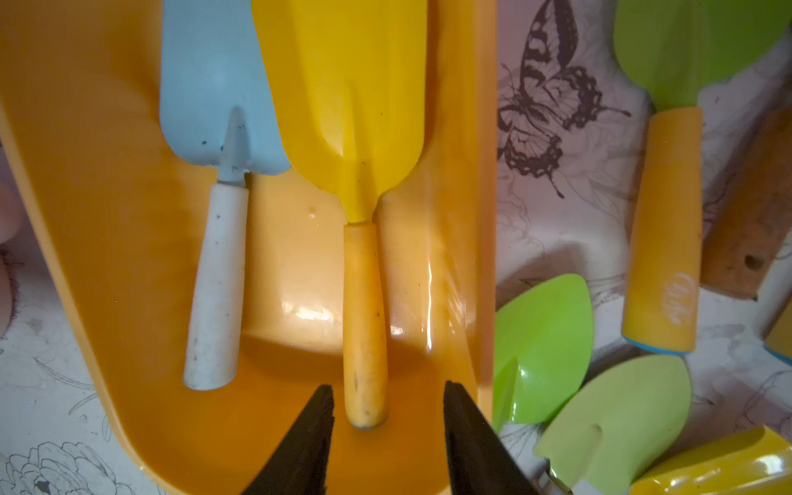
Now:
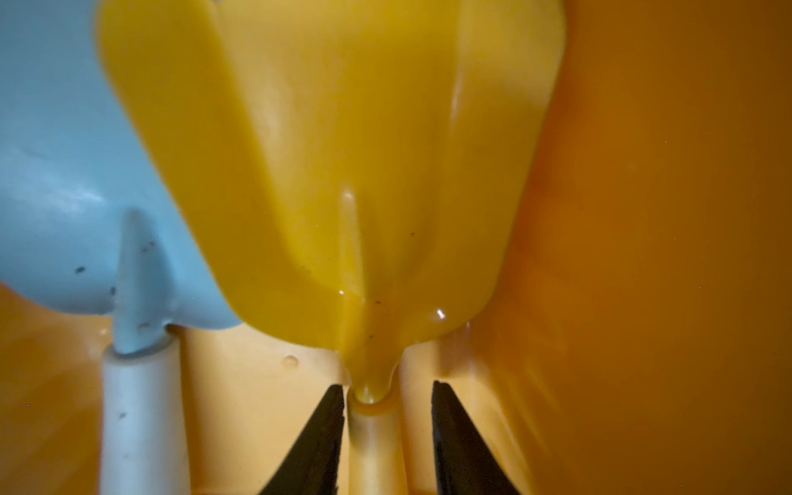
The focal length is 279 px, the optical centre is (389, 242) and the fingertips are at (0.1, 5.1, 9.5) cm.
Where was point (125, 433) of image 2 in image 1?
[218, 228]
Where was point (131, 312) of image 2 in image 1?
[230, 158]
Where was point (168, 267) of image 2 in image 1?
[249, 142]
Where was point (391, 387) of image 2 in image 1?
[372, 217]
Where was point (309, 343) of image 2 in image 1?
[322, 188]
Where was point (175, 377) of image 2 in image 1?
[245, 207]
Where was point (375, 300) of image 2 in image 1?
[362, 160]
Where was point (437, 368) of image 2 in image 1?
[406, 222]
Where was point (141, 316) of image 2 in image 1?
[234, 162]
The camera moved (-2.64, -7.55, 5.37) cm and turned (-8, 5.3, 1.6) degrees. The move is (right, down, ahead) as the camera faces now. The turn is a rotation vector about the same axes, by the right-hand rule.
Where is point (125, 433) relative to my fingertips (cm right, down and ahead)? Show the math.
In image 1: (218, 228)
Lens distortion: small
Without the rotation = (218, 228) rotated by (8, -5.3, -1.6) degrees = (176, 192)
Disparity in y = 192 - 433 = -241 px
Pixels from centre = 192 - 242 = -50 px
Depth = (focal length · move down - pixels from centre · move ahead) / disparity = (279 · (-7.55) - (-50) · 5.37) / (-241) = (-2106.45 - (-268.5)) / (-241) = -1837.95 / (-241) = 7.6 cm
Right of the camera ≈ -7.2 cm
Down from the camera ≈ 4.9 cm
Offset = (right, down, depth) - fingertips = (-7.2, 4.9, 7.6) - (0.1, 5.1, 9.5) = (-7.3, -0.2, -1.9) cm
Would the fingertips close on that exact spot? no
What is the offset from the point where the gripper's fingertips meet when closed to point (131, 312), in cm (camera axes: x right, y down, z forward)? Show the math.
In image 1: (230, 158)
Lens distortion: small
Without the rotation = (230, 158) rotated by (8, -5.3, -1.6) degrees = (180, 112)
Disparity in y = 112 - 312 = -200 px
Pixels from centre = 112 - 242 = -130 px
Depth = (focal length · move down - pixels from centre · move ahead) / disparity = (279 · (-7.55) - (-130) · 5.37) / (-200) = (-2106.45 - (-698.1)) / (-200) = -1408.35 / (-200) = 7.0 cm
Right of the camera = (x - centre x) · depth / focal length = (131 - 389) · 7.0 / 279 = -6.5 cm
Down from the camera = (y - centre y) · depth / focal length = (312 - 242) · 7.0 / 279 = 1.8 cm
Offset = (right, down, depth) - fingertips = (-6.5, 1.8, 7.0) - (0.1, 5.1, 9.5) = (-6.6, -3.3, -2.5) cm
Would the fingertips close on that exact spot? no
